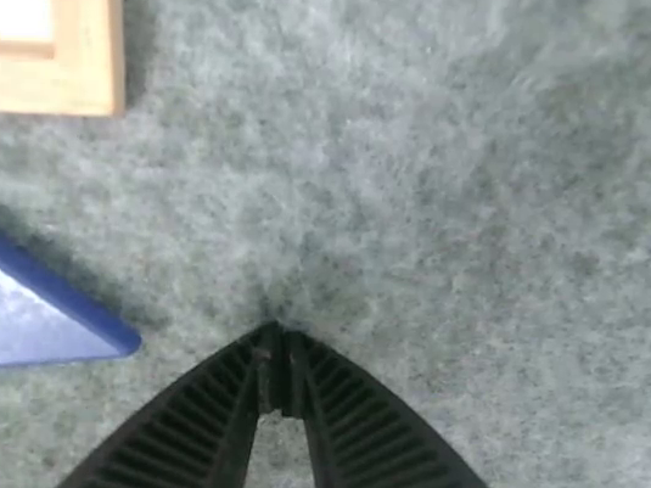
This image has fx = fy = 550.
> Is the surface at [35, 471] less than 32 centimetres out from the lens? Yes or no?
Yes
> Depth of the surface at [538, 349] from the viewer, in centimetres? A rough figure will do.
Roughly 13 centimetres from the viewpoint.
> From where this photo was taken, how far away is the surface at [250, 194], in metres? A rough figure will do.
Roughly 0.12 metres.
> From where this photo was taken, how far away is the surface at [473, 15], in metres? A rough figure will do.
Maybe 0.11 metres.
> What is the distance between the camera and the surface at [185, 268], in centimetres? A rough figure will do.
12 centimetres, roughly.
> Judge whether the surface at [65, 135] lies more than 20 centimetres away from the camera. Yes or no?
No
